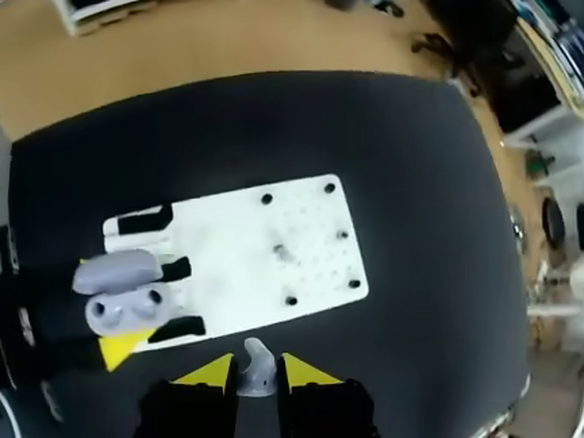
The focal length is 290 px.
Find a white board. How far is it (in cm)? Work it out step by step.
Position in the image: (280, 260)
Opposite edges: (220, 195), (251, 328)
Apparent span = √((251 - 220)² + (328 - 195)²) = 137 px
Physical span ≈ 15.7 cm
Distance from the camera = focal length × physical span / apparent span = 290 × 15.7 / 137 = 33.2 cm
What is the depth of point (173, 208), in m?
0.318
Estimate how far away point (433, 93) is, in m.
0.416
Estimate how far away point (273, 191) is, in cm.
33.7
